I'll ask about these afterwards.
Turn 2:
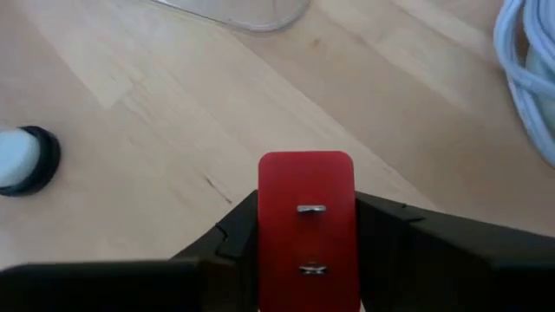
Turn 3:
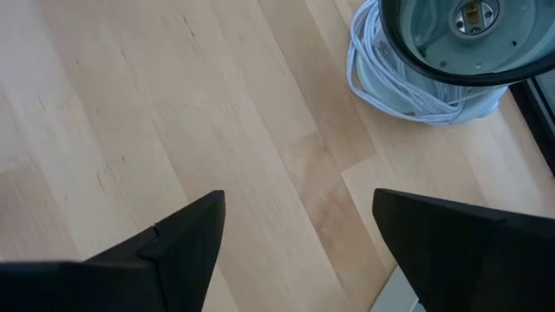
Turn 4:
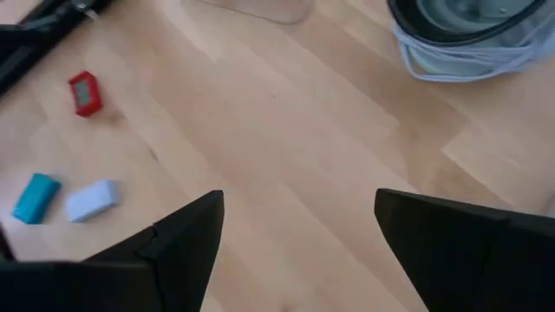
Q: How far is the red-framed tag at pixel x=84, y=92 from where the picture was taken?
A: It's roughly 40.8 centimetres from the lens.
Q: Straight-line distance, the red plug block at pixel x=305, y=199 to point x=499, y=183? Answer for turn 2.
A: Looks like 11.6 centimetres.
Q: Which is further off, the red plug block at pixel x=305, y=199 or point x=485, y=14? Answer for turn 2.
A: Point x=485, y=14 is the farther one.
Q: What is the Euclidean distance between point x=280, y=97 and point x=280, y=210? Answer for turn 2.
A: That's roughly 10.2 centimetres.
